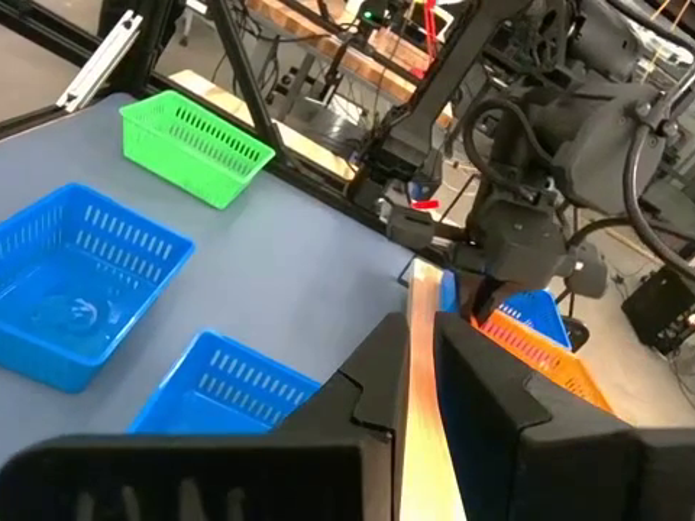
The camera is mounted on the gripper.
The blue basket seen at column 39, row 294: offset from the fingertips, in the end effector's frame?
Left 0.276 meters, down 0.097 meters, forward 0.227 meters
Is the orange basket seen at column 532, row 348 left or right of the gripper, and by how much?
Right 0.145 meters
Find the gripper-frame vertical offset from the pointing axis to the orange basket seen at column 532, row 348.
Down 0.214 meters
